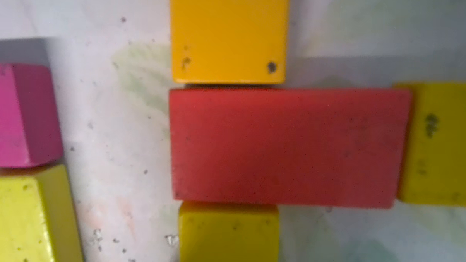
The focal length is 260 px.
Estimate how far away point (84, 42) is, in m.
0.082
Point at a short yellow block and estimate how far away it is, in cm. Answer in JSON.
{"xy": [228, 236], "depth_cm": 7.5}
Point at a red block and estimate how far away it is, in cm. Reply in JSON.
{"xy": [265, 145], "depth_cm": 6.8}
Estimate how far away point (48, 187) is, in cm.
8.3
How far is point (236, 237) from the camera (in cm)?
7.5
